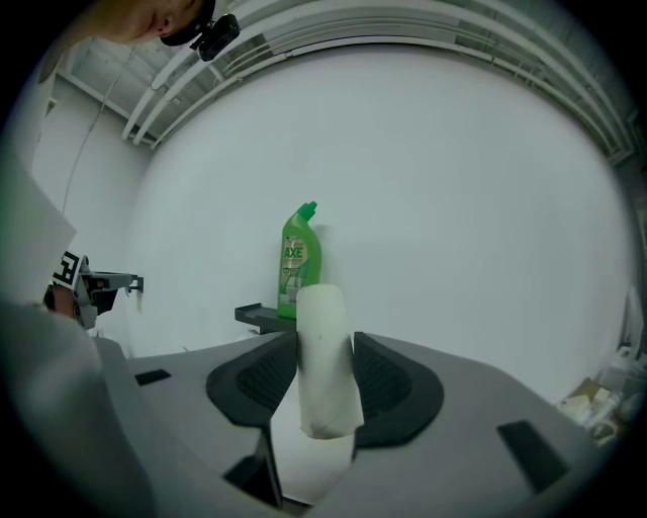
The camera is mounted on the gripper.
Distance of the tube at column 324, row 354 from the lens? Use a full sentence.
From the lens, the tube at column 324, row 354 is about 9.6cm away.
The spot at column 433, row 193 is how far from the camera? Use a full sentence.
Looking through the camera, the spot at column 433, row 193 is about 29.0cm away.
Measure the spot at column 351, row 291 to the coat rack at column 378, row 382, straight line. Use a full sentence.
No coat rack in view, so I can't say.
